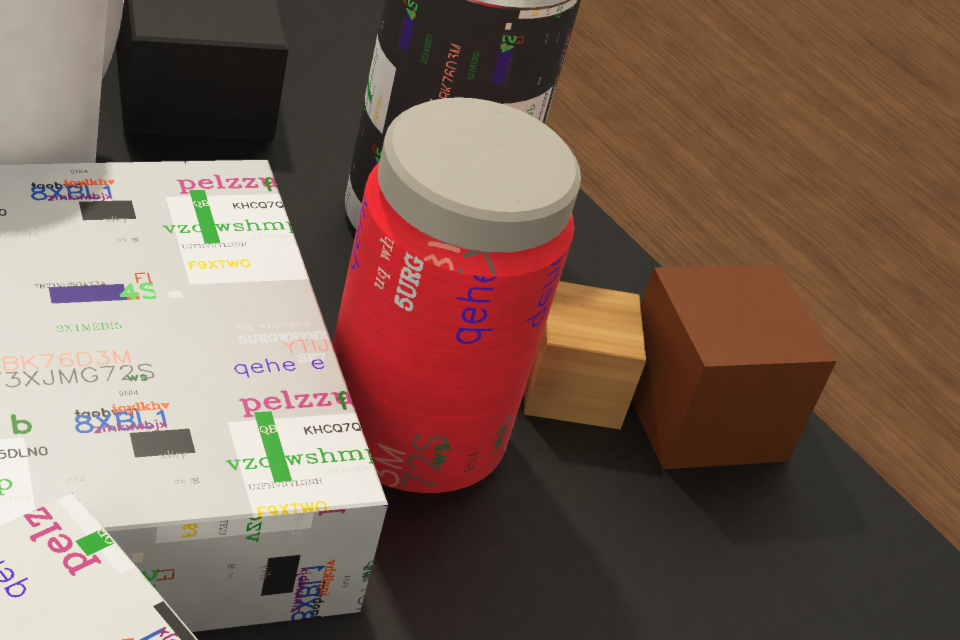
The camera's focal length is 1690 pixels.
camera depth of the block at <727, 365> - 21.6 inches
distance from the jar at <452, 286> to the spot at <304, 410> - 2.2 inches
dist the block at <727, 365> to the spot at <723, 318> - 0.9 inches
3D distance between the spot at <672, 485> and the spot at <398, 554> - 4.1 inches
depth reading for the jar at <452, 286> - 18.9 inches
